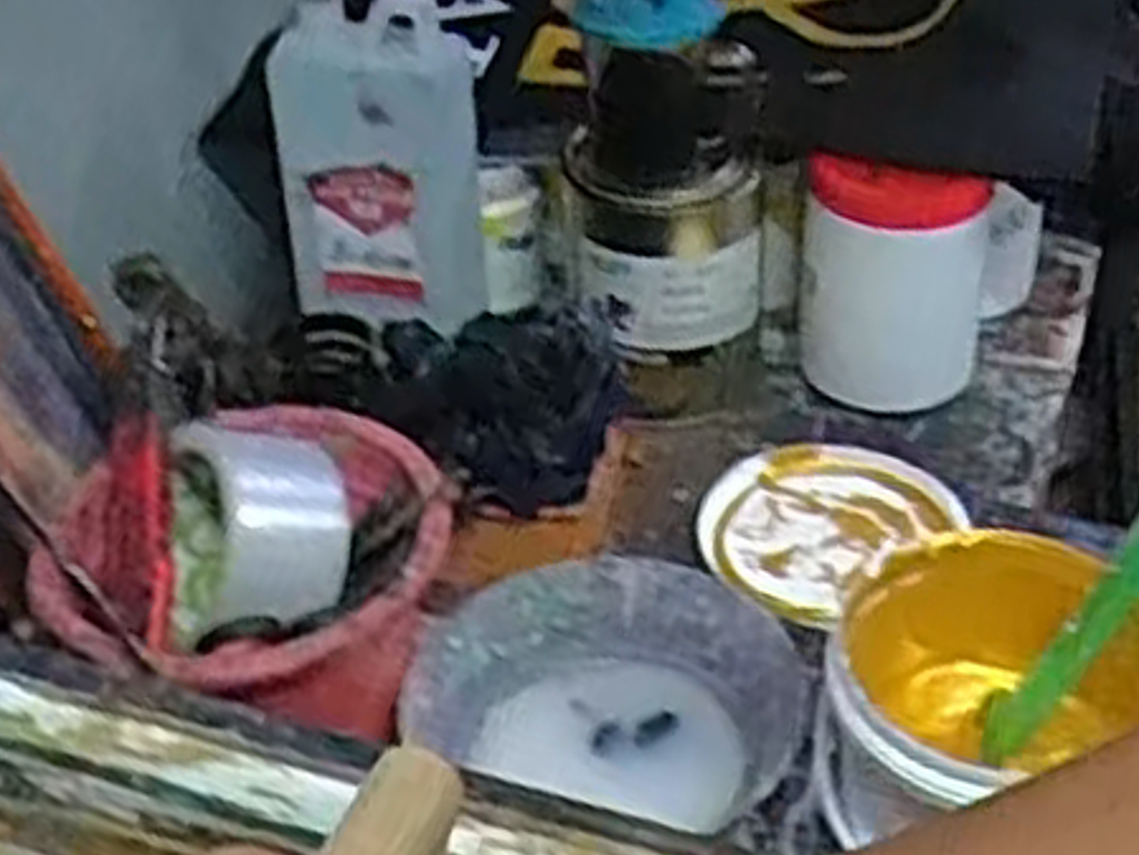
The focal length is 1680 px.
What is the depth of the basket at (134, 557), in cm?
66.5
